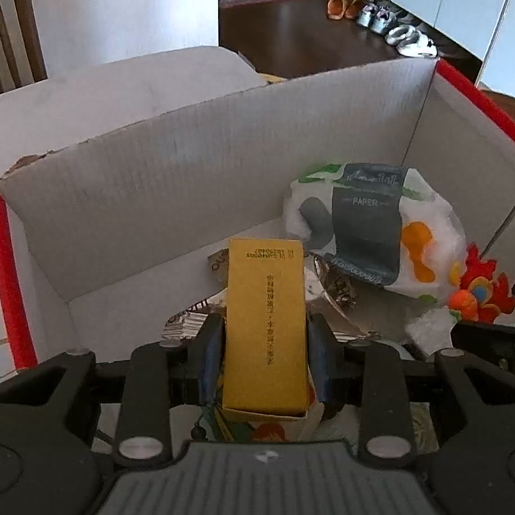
If the robot turned its wrist camera as little as possible so that the plastic bag near (x=377, y=222) just slipped out of view, would it turn right or left?
a. left
b. right
a.
If the camera swivels sideways, in which direction, right or left, does the plastic bag near (x=377, y=222) get centred before it is lost?
a. right
b. left
a.
